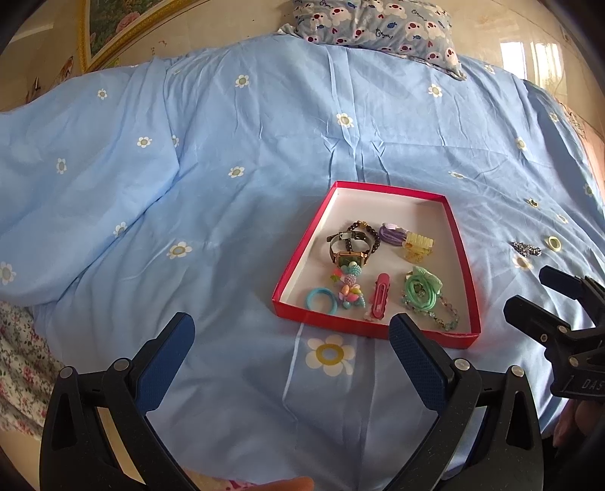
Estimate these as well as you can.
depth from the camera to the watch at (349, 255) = 26.7 centimetres
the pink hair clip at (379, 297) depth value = 23.0 centimetres
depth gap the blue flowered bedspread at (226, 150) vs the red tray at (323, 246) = 31.5 centimetres
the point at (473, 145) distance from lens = 46.1 centimetres
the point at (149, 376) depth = 6.0 centimetres
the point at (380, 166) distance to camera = 52.2 centimetres
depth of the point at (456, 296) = 21.5 centimetres
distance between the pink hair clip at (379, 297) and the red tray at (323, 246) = 11.5 centimetres
